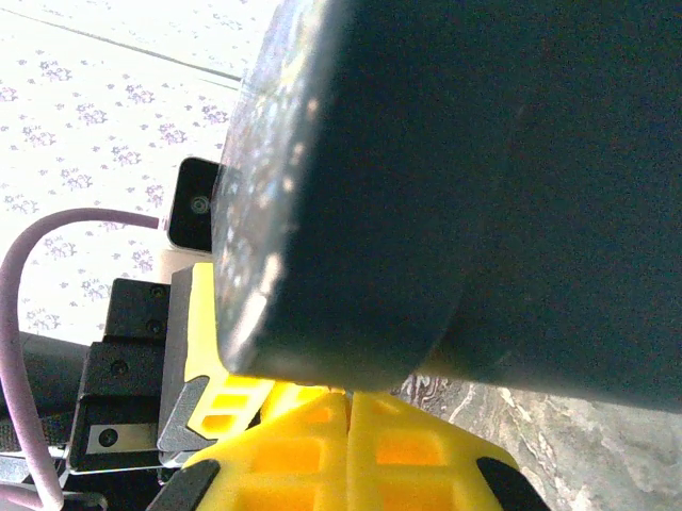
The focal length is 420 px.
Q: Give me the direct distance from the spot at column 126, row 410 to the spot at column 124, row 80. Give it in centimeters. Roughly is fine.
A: ~74 cm
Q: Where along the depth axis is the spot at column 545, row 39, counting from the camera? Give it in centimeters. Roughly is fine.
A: ~5 cm
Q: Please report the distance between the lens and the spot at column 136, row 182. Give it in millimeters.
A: ~698 mm
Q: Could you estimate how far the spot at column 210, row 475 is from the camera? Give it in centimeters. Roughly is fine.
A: ~6 cm
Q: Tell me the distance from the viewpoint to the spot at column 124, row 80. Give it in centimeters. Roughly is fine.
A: ~71 cm
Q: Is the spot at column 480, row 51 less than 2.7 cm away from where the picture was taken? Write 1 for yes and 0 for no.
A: 0
